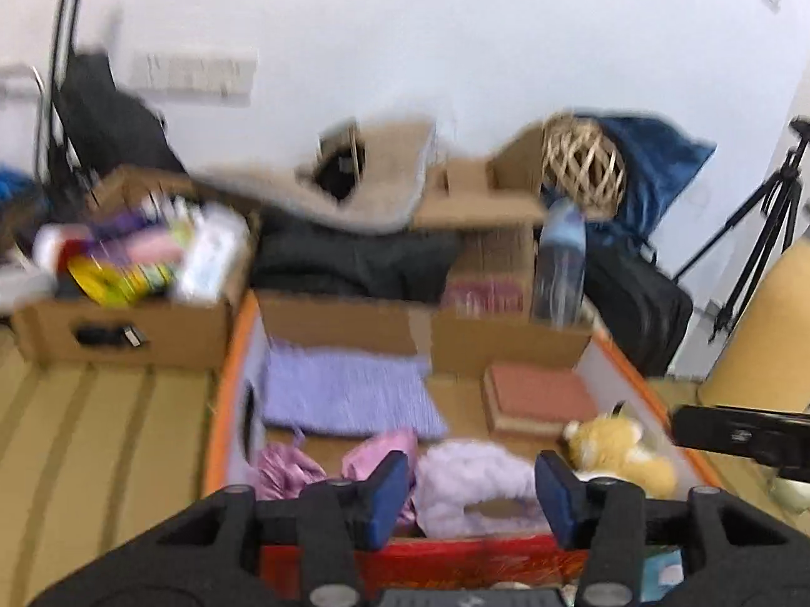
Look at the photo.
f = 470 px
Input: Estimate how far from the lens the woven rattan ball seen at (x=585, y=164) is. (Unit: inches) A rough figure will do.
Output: Approximately 32 in.
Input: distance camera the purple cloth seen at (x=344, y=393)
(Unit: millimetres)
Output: Maybe 336 mm.
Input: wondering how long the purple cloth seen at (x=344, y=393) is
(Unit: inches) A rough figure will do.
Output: I'd guess 5 in.
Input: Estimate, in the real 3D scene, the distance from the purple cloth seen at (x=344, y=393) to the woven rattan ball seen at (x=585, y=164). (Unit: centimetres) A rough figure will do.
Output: They're about 69 cm apart.
